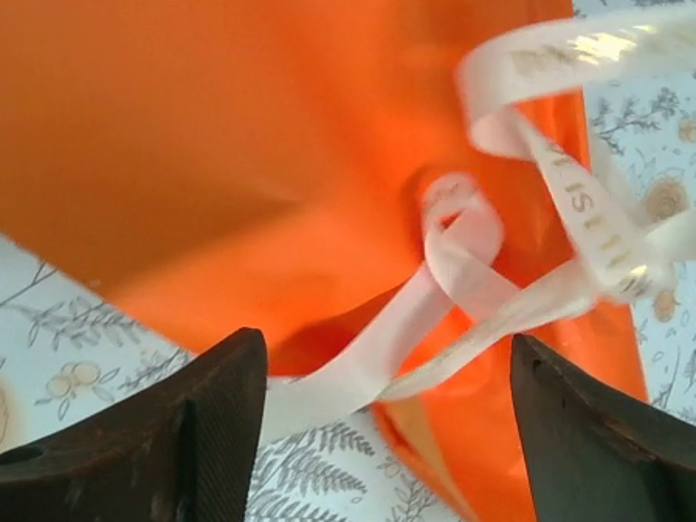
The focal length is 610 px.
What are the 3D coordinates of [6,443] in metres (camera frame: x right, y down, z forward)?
(-0.127, 0.069, 0.232)

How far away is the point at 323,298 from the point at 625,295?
0.117m

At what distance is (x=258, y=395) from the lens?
0.468 ft

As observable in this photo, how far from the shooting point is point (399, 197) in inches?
9.68

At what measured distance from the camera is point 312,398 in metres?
0.229

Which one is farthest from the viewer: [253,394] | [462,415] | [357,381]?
[462,415]

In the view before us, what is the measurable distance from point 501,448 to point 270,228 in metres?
0.158

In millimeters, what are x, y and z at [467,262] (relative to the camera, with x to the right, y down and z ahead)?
(49, 1, 247)

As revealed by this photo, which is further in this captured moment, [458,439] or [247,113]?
[458,439]

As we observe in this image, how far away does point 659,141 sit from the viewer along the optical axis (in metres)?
0.346

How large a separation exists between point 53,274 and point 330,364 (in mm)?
111

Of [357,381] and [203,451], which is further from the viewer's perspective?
[357,381]

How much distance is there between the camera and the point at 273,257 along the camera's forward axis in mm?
222

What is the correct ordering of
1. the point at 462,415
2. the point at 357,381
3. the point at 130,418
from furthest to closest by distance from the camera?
the point at 462,415 → the point at 357,381 → the point at 130,418

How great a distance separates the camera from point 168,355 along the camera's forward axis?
251 mm

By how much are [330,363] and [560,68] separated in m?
0.135

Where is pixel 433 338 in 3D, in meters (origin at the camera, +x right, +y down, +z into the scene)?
(0.037, 0.033, 0.259)

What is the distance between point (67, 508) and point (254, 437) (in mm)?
78

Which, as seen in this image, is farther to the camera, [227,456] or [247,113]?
[247,113]

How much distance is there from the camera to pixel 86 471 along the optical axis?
0.225 ft

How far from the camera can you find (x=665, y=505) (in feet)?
0.203

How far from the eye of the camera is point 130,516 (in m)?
0.076

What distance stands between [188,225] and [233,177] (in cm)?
2.3
